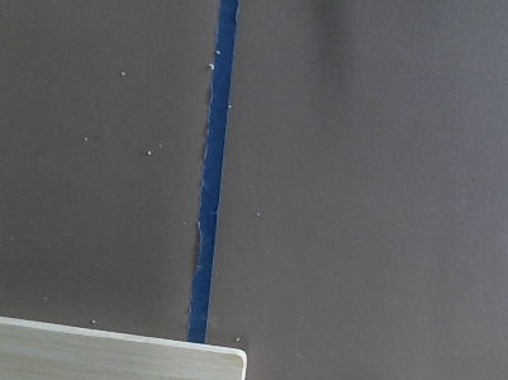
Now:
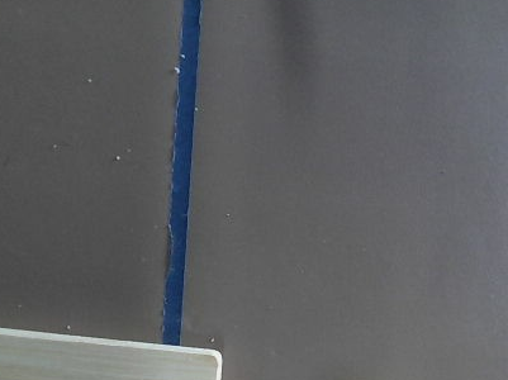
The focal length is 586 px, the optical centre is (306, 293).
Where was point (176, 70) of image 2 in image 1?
[211, 66]
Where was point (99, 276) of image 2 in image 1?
[126, 272]
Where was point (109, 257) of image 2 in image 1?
[137, 253]
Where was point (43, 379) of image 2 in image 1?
[68, 373]
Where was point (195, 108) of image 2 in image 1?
[229, 105]
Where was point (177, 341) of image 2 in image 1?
[203, 339]
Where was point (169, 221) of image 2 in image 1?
[198, 218]
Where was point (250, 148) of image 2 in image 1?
[282, 148]
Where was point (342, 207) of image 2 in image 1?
[373, 210]
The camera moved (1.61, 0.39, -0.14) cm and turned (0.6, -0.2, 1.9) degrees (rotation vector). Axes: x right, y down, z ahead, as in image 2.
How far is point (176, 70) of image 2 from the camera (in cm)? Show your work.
Match in image 1: (211, 66)
Lens distortion: small
Corrected for the turn = (211, 66) rotated by (-0.6, 0.2, -1.9) degrees = (206, 76)
Parallax in x = 206 − 176 = 30 px
Pixels from centre = 206 − 306 = -100 px
Depth = (focal length × move right − pixels from centre × move ahead) ÷ parallax = (586 × 1.61 − (-100) × (-0.14)) ÷ 30 = (943.46 − 14) ÷ 30 = 929.46 ÷ 30 = 31.0 cm
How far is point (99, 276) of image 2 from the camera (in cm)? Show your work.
Match in image 1: (126, 272)
Lens distortion: small
Corrected for the turn = (126, 272) rotated by (-0.6, 0.2, -1.9) degrees = (128, 284)
Parallax in x = 128 − 99 = 29 px
Pixels from centre = 128 − 306 = -178 px
Depth = (focal length × move right − pixels from centre × move ahead) ÷ parallax = (586 × 1.61 − (-178) × (-0.14)) ÷ 29 = (943.46 − 24.92) ÷ 29 = 918.54 ÷ 29 = 31.7 cm
